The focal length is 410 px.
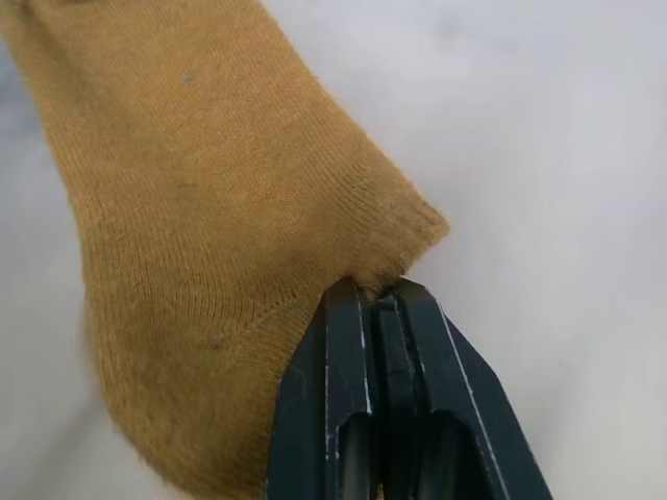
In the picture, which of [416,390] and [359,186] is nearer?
[416,390]

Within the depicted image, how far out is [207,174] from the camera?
10.9 cm

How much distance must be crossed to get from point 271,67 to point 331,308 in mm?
81

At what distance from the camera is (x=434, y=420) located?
0.186 feet

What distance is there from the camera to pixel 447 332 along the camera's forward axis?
68mm

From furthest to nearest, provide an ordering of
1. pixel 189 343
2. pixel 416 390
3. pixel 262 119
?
pixel 262 119, pixel 189 343, pixel 416 390

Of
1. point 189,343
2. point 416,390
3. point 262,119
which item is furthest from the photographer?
point 262,119

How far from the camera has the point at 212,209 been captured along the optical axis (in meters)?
0.105

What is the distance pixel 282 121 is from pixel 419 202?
4.5cm

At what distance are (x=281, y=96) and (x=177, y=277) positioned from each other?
0.192 feet

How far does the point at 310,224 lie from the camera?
100mm

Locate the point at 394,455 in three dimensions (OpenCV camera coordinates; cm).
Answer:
(1.0, 3.1, 6.1)

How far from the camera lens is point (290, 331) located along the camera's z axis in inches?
3.49

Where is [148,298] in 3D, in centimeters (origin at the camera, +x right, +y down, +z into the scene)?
(-3.9, 1.1, 9.1)

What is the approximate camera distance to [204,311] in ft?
0.302

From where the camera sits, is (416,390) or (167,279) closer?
(416,390)

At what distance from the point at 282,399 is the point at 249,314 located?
0.036 m

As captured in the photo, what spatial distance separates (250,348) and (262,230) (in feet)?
0.097

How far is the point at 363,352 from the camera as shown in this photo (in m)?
0.065

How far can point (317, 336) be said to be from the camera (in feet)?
0.228

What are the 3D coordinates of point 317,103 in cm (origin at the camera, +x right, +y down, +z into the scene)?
(-0.2, -4.1, 11.4)

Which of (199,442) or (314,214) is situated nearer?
(199,442)
